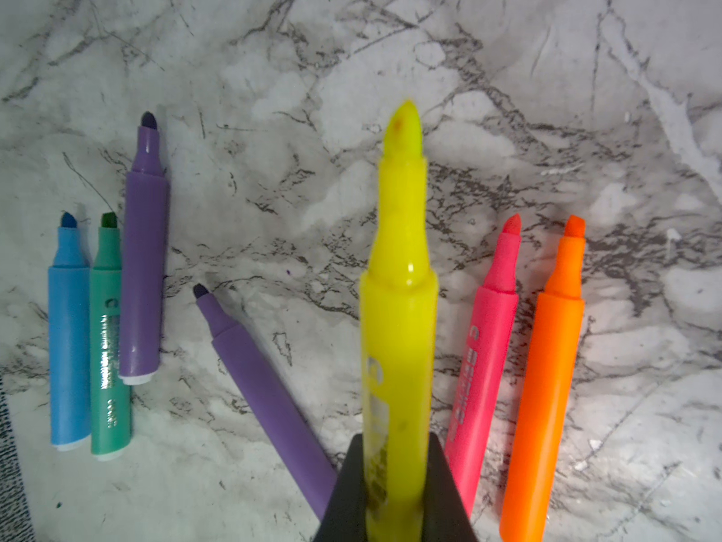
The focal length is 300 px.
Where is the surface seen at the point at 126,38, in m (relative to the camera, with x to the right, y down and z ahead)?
(-0.110, -0.104, 0.158)

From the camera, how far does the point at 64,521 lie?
21.4 cm

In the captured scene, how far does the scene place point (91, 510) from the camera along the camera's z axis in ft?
0.67

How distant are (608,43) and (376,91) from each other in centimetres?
8.1

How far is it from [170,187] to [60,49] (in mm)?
90

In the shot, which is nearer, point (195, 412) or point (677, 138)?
point (677, 138)

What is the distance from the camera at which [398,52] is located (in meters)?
0.12

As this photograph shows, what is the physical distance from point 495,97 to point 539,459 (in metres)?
0.12

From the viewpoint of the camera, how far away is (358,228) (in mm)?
130

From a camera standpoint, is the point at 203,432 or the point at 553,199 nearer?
the point at 553,199

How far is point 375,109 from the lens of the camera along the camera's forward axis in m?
0.12

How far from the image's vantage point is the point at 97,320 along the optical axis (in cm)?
16.7

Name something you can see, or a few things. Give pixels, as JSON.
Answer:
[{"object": "uncapped yellow pen", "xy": [399, 281]}]

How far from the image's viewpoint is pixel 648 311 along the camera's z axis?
9.8 centimetres

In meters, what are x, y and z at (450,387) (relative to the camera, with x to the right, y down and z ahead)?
(0.038, 0.046, 0.123)

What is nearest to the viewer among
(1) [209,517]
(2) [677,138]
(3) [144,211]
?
(2) [677,138]

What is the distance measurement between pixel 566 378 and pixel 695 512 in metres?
0.07

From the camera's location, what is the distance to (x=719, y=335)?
0.09 metres
